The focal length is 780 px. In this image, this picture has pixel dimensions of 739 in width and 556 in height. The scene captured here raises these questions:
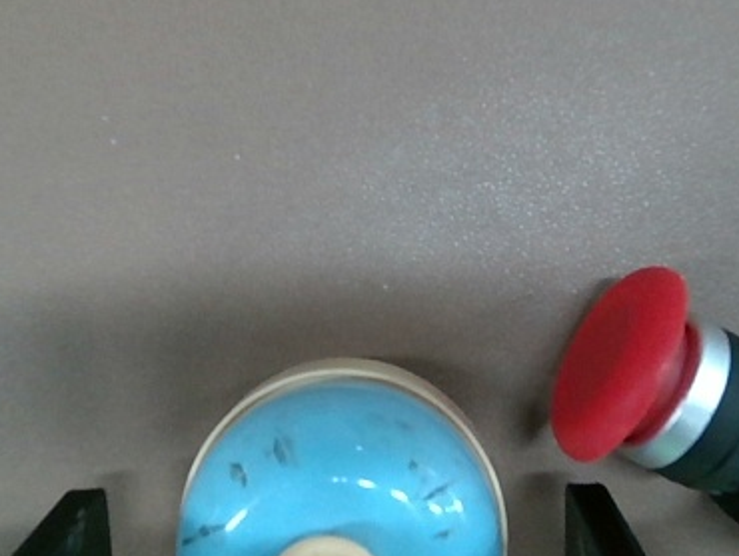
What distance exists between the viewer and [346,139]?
16.0cm

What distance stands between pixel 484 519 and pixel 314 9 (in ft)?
0.347

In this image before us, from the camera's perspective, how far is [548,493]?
159 millimetres

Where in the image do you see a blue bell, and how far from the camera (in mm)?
[344, 507], 125 mm

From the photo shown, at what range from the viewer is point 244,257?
162mm

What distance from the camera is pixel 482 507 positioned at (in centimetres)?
13.3

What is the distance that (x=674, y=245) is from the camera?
0.157m

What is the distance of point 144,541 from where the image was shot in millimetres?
163

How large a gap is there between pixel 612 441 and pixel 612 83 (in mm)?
74

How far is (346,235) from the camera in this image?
16.1 centimetres

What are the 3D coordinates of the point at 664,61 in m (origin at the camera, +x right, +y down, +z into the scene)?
(0.062, -0.045, 0.157)

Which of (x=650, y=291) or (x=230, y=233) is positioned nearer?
(x=650, y=291)

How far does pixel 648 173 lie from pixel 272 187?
0.256 feet

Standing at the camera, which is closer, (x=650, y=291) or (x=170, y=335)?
(x=650, y=291)

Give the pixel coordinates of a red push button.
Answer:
(684, 387)

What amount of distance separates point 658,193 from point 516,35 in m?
0.044

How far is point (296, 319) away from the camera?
161mm

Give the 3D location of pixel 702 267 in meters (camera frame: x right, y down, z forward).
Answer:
(0.068, -0.002, 0.157)
